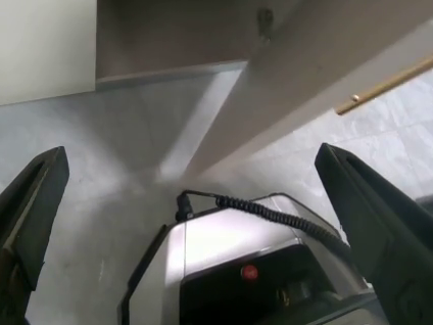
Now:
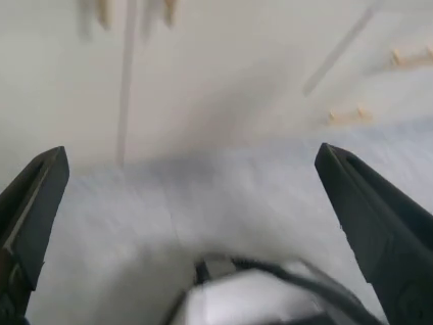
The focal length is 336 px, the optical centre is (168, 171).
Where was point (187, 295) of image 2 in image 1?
[169, 231]
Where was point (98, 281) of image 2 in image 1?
[77, 213]
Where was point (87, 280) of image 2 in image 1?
[66, 212]
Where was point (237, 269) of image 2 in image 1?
[220, 207]
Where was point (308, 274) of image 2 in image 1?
[292, 211]
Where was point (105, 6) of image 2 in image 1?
out of view
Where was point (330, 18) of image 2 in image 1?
out of view
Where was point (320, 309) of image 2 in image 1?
[299, 243]
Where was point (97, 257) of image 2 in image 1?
[75, 188]
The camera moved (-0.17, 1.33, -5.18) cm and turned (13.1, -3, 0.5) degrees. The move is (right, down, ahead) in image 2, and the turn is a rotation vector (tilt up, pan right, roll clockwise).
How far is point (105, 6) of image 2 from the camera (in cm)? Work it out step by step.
Same point in image 1: out of view, so can't triangulate
Depth by eye ~ 38.5 cm
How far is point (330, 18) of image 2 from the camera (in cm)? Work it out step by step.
Same point in image 1: out of view, so can't triangulate
Depth by eye ~ 52.9 cm
